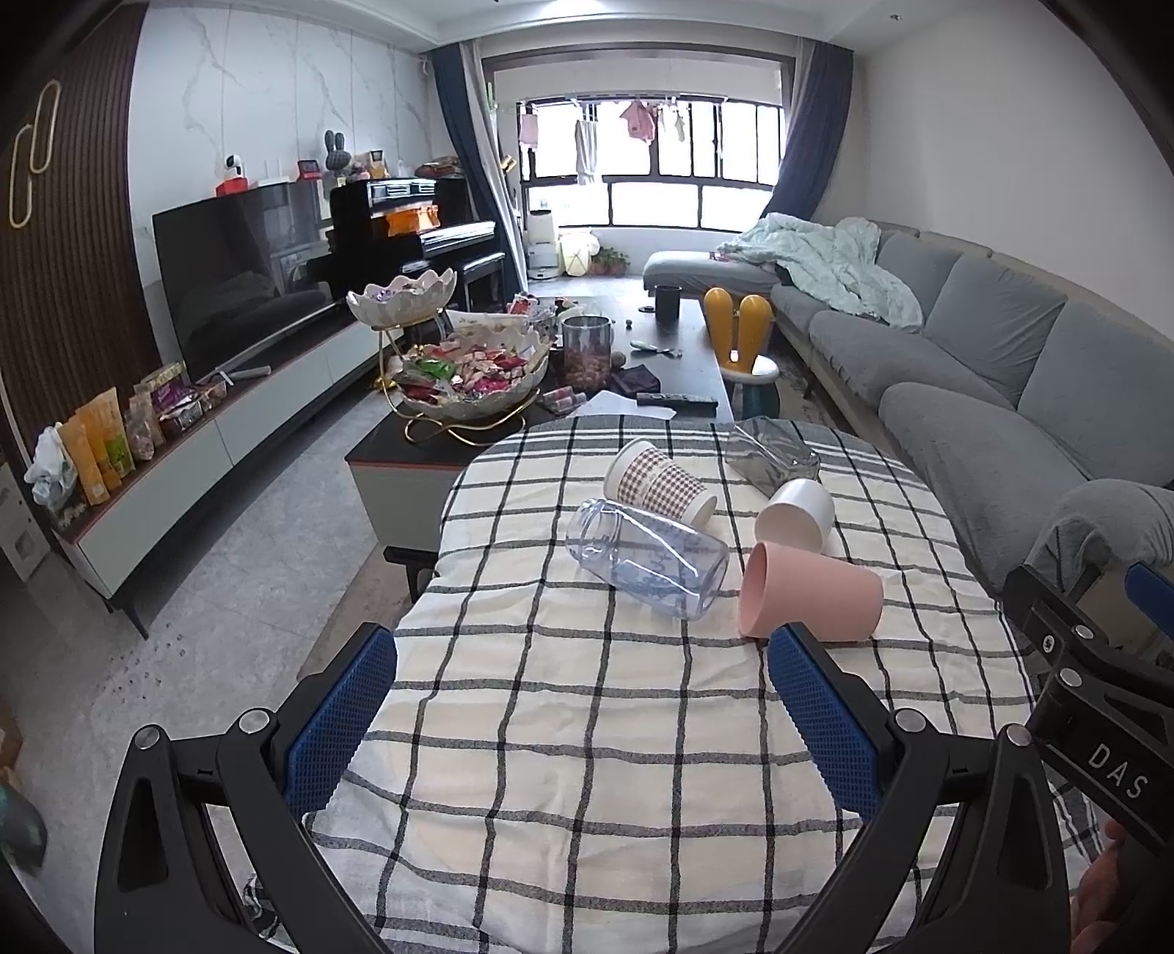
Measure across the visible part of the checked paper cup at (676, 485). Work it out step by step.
Real span: about 10.3 cm
Opposite edges: (611, 464), (716, 499)
Span in the image = sqrt((716 - 611)^2 + (499 - 464)^2) = 111 px
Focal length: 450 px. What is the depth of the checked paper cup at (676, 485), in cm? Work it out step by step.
Depth = focal length * real span / span in the image = 450 * 10.3 / 111 = 41.8 cm
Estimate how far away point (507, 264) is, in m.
3.020
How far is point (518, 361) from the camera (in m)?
0.794
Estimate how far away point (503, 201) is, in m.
2.893
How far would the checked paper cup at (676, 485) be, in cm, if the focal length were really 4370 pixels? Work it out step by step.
Depth = focal length * real span / span in the image = 4370 * 10.3 / 111 = 405.5 cm
